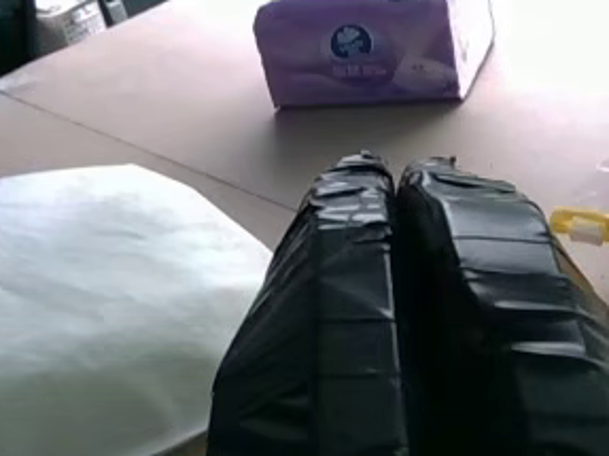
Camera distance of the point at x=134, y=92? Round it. approx. 24in
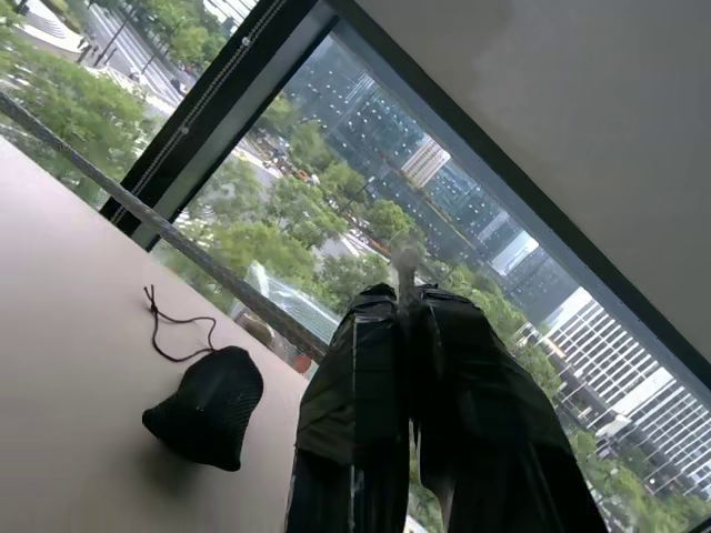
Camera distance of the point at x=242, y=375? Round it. approx. 17in
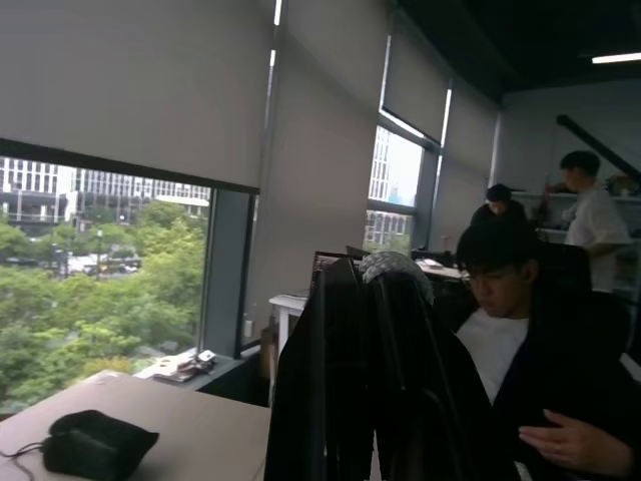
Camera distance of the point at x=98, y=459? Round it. approx. 20in
